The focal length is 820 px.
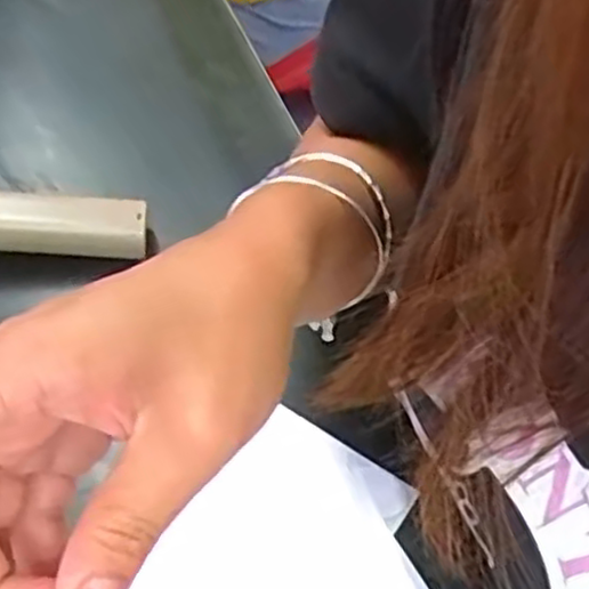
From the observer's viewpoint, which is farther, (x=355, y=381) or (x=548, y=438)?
(x=355, y=381)

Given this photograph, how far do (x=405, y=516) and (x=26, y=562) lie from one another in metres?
0.207

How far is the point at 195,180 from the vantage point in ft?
1.818

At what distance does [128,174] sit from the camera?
0.542m

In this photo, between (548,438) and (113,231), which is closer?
(548,438)

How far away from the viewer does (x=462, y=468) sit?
248 millimetres

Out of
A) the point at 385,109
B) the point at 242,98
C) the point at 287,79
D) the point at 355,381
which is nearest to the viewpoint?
the point at 355,381

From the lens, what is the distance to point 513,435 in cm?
23.3

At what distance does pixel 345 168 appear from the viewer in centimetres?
31.9

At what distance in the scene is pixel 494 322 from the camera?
228mm

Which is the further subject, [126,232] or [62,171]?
[62,171]

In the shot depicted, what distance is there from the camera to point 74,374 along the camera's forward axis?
181 millimetres

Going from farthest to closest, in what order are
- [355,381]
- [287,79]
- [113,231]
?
[287,79], [113,231], [355,381]

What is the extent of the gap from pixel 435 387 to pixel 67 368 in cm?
11.8

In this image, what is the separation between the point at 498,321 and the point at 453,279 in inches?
0.69

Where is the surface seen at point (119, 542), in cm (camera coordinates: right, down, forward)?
(-4.1, 5.9, 18.8)

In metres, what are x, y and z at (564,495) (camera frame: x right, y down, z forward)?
(0.074, 0.055, 0.224)

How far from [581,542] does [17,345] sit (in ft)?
0.508

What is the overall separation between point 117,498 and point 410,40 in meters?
0.222

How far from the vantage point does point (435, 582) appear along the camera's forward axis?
1.203 feet

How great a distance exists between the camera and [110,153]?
0.528 metres

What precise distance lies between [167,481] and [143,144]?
0.378m

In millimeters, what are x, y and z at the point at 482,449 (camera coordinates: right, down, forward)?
(56, 46, 243)
